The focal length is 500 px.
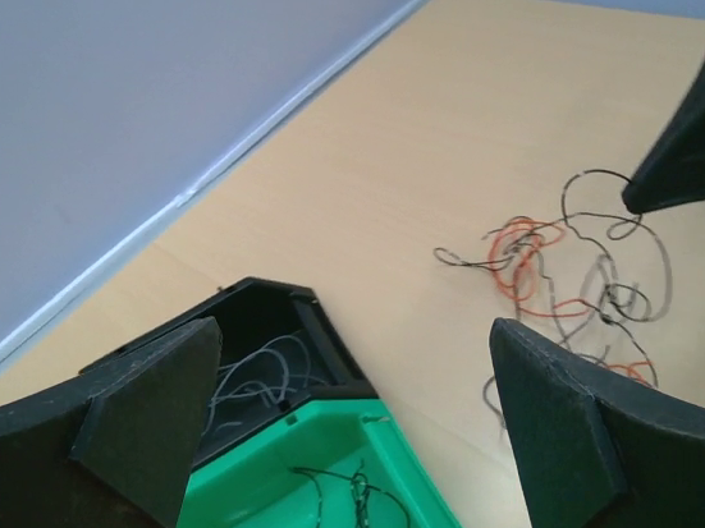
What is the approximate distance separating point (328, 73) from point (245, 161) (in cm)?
19.3

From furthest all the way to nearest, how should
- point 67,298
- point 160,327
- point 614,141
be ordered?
point 67,298 > point 614,141 > point 160,327

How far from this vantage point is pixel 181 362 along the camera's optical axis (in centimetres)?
12.3

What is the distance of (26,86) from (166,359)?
1.475 ft

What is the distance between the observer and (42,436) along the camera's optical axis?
7.3cm

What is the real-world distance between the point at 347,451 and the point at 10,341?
0.380 metres

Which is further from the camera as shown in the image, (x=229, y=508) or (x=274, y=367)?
(x=274, y=367)

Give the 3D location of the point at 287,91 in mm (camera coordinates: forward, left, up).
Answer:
(675, 87, 231)

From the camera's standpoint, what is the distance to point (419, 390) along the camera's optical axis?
1.246ft

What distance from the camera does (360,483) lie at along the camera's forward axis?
0.341m

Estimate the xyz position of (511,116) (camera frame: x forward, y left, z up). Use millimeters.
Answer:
(555, -178, 165)

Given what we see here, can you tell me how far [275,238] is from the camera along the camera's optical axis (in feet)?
1.703

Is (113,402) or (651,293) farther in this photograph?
(651,293)

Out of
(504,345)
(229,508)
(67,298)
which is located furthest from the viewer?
(67,298)

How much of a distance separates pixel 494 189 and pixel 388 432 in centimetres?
27.3

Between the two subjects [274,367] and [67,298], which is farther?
[67,298]

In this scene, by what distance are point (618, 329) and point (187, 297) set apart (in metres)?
0.386

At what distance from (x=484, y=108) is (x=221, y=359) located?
400 mm

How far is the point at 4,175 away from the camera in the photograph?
0.462m

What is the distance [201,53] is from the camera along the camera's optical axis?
0.560 metres

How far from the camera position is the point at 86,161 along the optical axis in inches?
20.17

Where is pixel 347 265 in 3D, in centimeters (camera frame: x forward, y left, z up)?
(47.4, 0.5, -0.1)

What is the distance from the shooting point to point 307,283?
1.548 feet
